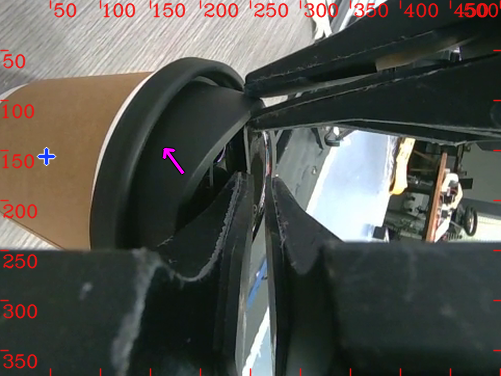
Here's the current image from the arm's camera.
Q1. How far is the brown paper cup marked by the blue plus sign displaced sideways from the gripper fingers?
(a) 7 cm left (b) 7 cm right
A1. (a)

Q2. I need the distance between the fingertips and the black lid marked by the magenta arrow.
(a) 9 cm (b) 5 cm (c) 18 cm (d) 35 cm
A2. (b)

